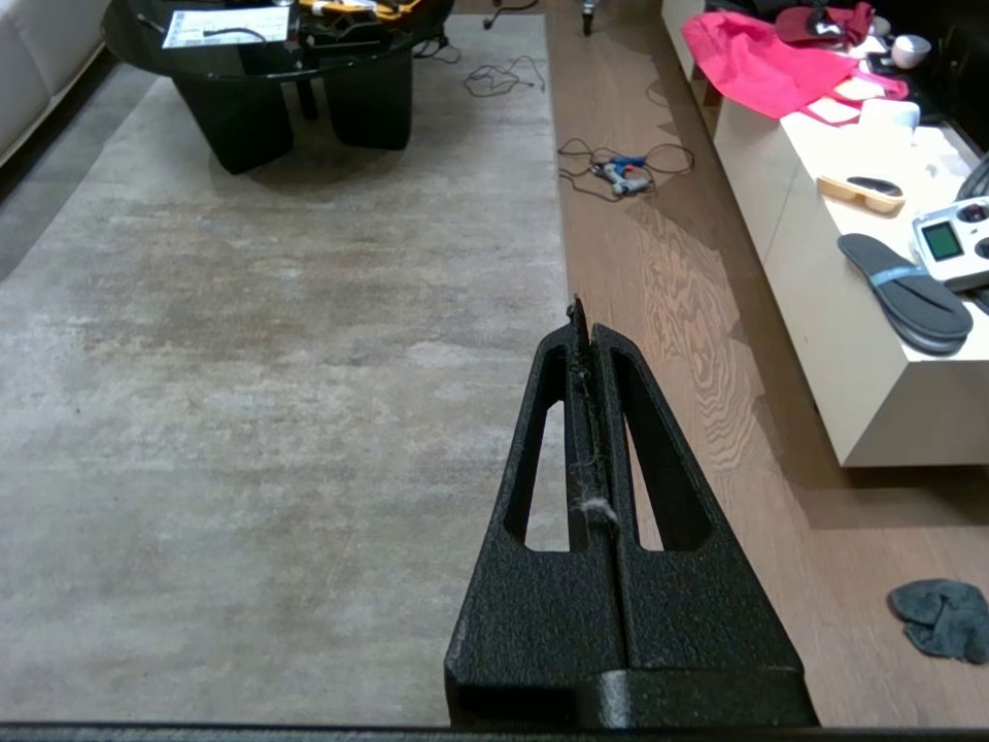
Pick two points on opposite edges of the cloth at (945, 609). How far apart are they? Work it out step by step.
True size ≈ 12.7 cm
Endpoints: (936, 656), (951, 580)
Apparent size = sqrt((951 - 936)^2 + (656 - 580)^2) = 77 px
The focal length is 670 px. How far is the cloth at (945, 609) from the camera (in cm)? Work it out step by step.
Distance from the camera = focal length * true size / apparent size = 670 * 12.7 / 77 = 110.5 cm
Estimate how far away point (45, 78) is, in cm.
193.7
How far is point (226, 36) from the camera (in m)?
1.615
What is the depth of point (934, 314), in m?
1.013
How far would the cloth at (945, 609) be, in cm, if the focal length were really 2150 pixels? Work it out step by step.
Distance from the camera = focal length * true size / apparent size = 2150 * 12.7 / 77 = 354.6 cm
